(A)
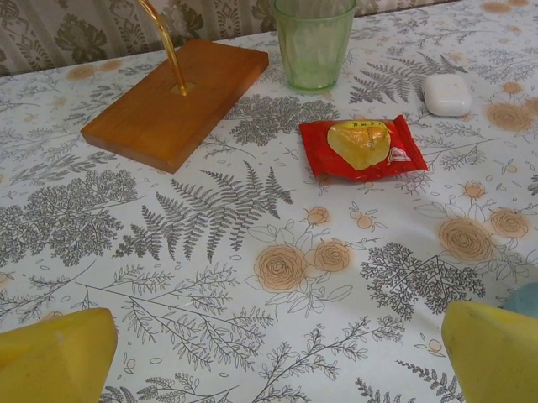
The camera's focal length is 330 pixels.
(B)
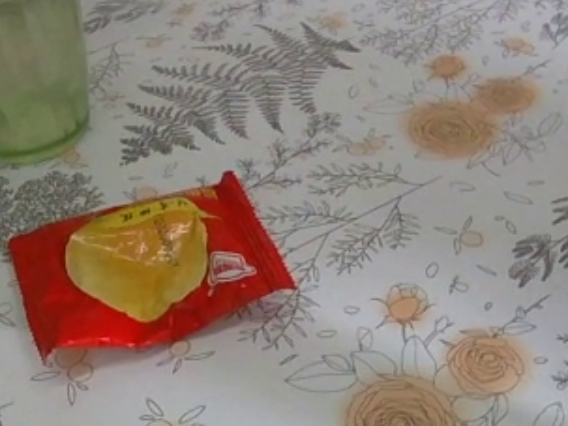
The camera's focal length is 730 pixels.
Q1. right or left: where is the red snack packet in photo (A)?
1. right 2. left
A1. 1

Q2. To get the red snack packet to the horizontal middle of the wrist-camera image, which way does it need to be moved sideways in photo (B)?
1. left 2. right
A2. 2

